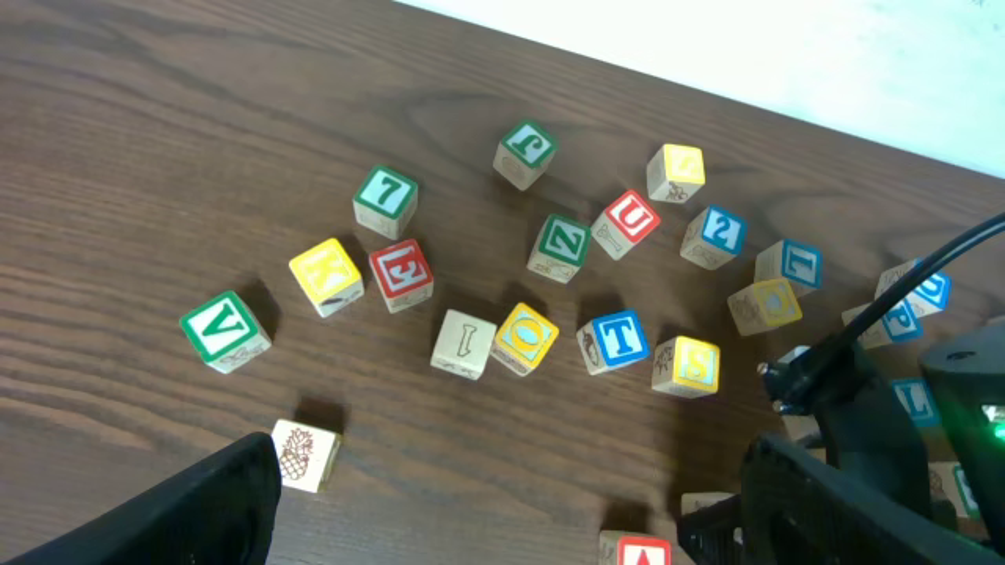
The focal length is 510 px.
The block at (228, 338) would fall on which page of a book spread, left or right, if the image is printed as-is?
Left
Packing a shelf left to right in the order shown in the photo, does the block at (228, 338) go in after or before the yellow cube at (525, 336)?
Before
